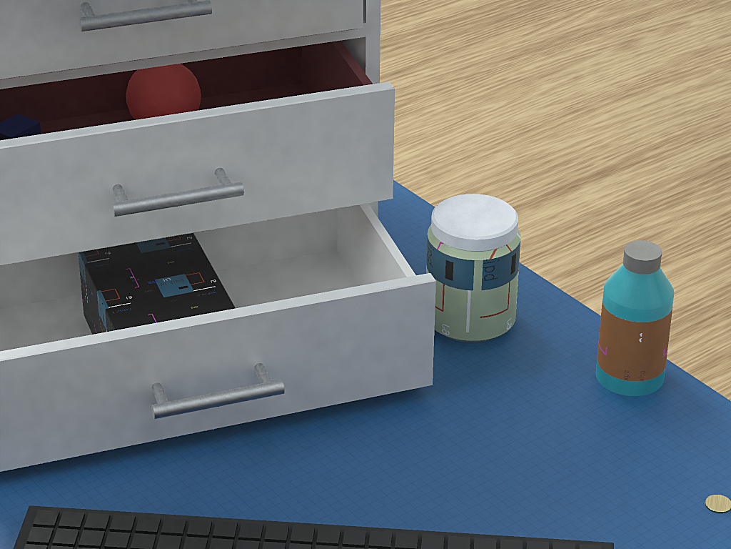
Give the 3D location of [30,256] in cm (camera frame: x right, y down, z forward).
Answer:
(-26.1, -1.4, 143.2)

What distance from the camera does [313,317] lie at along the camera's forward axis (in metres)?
1.424

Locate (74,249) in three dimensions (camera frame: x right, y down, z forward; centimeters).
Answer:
(-22.8, -1.9, 144.2)

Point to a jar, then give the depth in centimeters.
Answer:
[474, 266], 152.8 centimeters

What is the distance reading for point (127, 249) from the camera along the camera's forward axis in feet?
5.057

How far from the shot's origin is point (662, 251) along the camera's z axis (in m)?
3.289

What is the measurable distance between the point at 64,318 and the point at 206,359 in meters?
0.214

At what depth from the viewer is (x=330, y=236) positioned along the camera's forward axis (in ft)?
5.450

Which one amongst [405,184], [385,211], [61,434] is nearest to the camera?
[61,434]

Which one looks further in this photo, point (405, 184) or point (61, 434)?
point (405, 184)

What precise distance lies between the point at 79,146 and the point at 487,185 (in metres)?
2.132

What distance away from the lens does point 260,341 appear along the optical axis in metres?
1.420

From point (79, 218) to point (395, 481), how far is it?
0.318m

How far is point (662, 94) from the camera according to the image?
379.7 cm

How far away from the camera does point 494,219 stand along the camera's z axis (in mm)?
1540

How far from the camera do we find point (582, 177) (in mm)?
3507

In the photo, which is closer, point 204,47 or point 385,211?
point 204,47

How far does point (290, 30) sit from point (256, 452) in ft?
1.119
